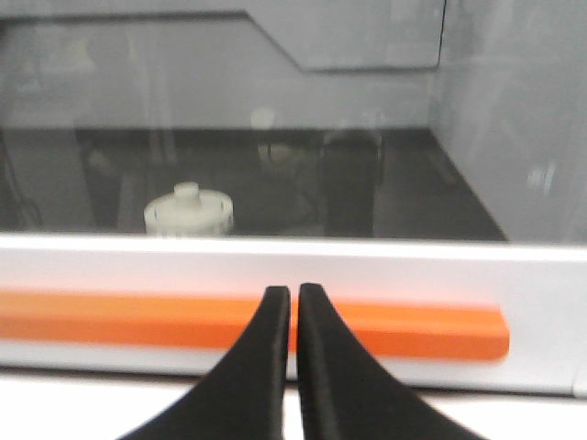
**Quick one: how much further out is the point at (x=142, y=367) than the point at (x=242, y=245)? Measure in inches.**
1.6 inches

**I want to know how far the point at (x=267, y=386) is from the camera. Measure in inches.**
2.8 inches

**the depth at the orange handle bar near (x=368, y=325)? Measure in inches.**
9.9 inches

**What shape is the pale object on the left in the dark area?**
It is rounded and squat, with a small knob on top.

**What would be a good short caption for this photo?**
A dark gripper points towards a pale front with an orange strip across it and a dark, shiny area behind.

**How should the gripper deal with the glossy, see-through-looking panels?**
It should approach slowly and avoid knocking or scratching them, as they may be hard and easily marked.

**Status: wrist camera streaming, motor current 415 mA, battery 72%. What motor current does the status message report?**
The motor current is reported as 415 mA.

